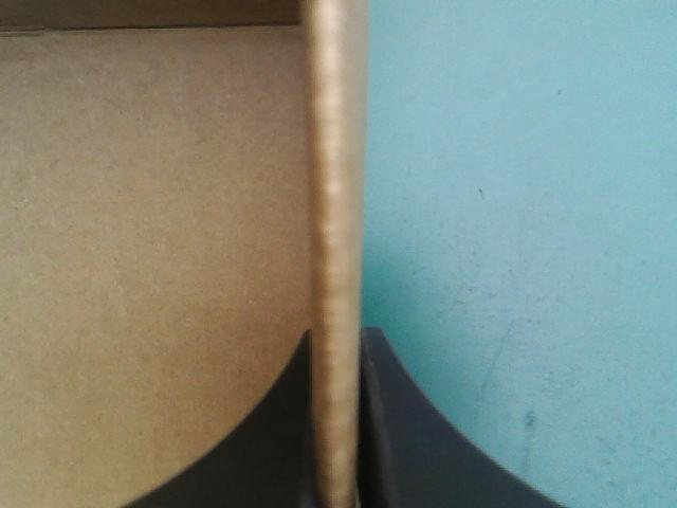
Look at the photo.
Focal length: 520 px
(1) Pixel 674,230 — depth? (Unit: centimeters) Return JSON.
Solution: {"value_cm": 33.0}
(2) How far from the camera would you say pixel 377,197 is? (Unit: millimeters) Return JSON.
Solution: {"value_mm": 366}
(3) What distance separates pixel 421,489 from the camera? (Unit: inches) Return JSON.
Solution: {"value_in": 2.5}
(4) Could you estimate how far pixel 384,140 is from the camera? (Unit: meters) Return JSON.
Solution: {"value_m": 0.375}
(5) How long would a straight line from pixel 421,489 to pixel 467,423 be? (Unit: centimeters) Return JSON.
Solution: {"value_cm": 28.3}
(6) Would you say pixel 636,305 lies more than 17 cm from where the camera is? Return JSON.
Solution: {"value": true}
